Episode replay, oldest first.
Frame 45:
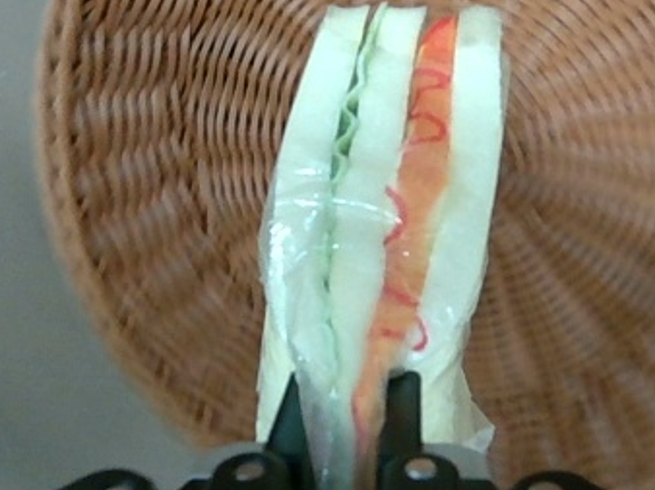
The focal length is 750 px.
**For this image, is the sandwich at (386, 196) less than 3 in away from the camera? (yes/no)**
No.

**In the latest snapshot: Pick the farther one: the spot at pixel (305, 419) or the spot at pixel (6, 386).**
The spot at pixel (6, 386) lies farther out.

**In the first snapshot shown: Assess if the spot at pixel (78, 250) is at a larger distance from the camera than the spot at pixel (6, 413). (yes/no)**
No.

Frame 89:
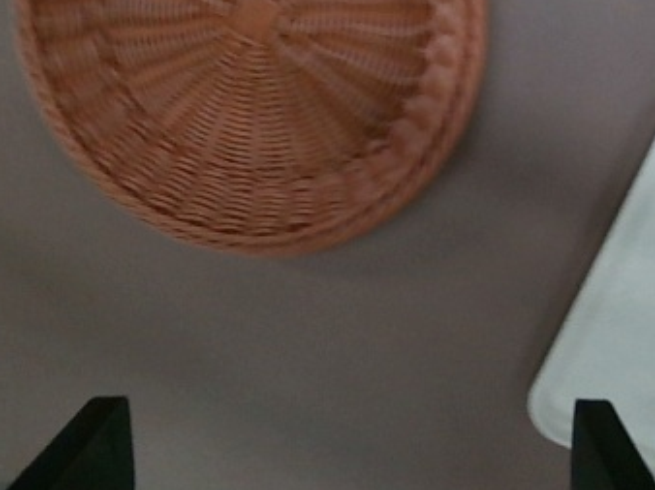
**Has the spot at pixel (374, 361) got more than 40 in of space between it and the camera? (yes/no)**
No.

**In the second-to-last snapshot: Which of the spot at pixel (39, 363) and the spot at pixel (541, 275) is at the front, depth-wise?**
Going with the spot at pixel (541, 275).

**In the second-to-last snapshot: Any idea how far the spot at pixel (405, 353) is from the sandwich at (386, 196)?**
It comes to 1.3 in.

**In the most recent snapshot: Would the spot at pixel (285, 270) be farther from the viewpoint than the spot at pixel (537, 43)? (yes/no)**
Yes.

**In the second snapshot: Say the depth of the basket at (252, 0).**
The depth is 18.7 in.

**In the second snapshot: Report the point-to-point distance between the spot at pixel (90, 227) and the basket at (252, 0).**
Best guess: 8.5 in.

